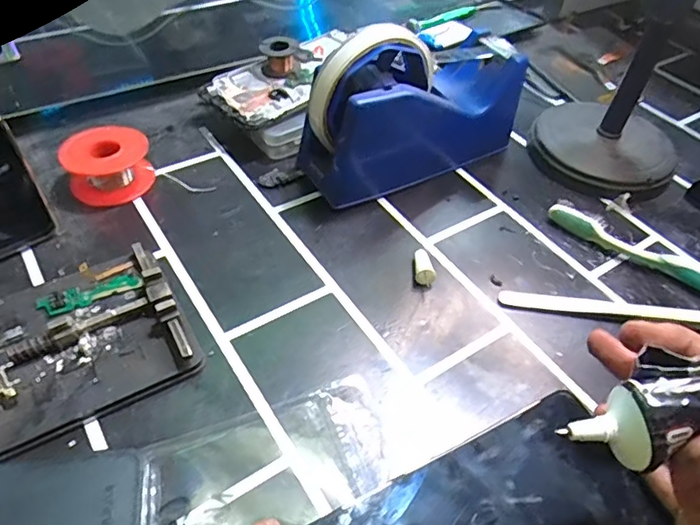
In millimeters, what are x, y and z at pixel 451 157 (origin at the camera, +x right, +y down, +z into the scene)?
(74, -77, 394)

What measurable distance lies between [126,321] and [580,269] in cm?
26.8

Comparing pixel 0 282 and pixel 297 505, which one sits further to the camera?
pixel 0 282

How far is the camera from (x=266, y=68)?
1.372 ft

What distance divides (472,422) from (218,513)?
12.2 centimetres

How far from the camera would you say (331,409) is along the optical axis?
25.6 cm

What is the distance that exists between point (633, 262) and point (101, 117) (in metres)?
0.394

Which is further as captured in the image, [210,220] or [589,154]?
[589,154]

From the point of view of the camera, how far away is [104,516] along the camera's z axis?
0.702ft

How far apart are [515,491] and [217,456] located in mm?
130

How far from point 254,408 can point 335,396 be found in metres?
0.040

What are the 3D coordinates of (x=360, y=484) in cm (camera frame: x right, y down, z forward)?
(0.5, 9.7, 23.5)

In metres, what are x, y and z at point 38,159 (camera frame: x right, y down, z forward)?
(-0.220, -0.073, 0.379)

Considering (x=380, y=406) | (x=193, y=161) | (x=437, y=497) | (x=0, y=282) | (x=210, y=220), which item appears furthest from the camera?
(x=193, y=161)

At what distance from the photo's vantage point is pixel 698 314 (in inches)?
12.16

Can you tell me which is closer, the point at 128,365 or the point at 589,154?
the point at 128,365

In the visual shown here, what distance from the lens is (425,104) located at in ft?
1.098

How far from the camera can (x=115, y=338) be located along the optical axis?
0.272 metres

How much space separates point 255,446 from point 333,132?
7.45 inches

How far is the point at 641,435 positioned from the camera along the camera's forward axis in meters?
0.166

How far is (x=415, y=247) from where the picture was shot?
33.8 cm

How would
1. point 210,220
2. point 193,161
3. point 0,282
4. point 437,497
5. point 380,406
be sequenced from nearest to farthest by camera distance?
point 437,497, point 380,406, point 0,282, point 210,220, point 193,161

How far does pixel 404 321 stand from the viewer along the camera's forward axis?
0.302m
